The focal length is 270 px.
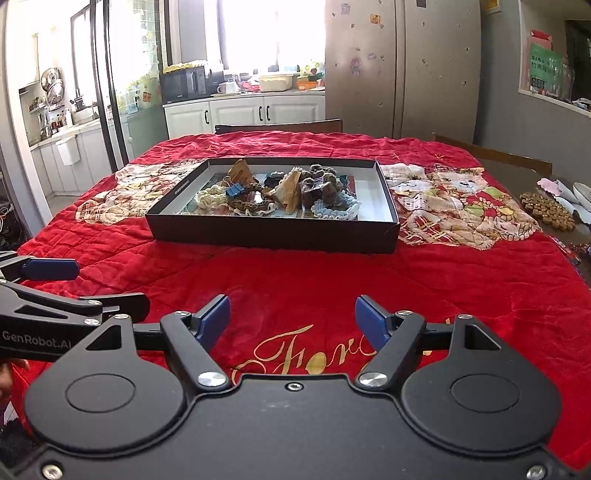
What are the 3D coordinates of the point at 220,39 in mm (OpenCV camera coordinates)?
(-674, -1769, 2011)

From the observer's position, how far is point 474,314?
0.727ft

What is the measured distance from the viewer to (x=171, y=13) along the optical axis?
5.753 ft

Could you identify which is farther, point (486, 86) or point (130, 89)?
point (130, 89)

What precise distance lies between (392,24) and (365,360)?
5.237 feet

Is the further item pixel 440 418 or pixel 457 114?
pixel 457 114

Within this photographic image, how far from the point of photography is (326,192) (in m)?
0.37

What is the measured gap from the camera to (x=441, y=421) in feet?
0.12

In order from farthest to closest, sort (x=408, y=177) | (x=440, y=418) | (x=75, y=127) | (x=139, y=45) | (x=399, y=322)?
(x=75, y=127) → (x=139, y=45) → (x=408, y=177) → (x=399, y=322) → (x=440, y=418)

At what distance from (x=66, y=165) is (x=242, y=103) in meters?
2.31

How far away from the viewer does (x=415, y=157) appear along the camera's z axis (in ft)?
1.92

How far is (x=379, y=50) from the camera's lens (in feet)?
3.96

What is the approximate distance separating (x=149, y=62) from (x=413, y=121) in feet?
7.17

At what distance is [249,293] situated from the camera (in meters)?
0.27

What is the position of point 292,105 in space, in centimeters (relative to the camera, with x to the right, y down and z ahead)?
(-1.0, -90.9, 182.9)

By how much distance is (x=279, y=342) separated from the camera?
219mm

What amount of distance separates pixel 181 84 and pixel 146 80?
384 mm

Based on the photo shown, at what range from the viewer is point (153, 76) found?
6.345 ft

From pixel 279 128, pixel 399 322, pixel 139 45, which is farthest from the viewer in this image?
pixel 139 45

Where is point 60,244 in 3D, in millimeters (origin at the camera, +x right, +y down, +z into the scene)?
(-407, 22, 351)

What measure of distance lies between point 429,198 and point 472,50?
1413 mm

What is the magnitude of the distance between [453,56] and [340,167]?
52.78 inches

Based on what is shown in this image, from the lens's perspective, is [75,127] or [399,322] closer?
[399,322]
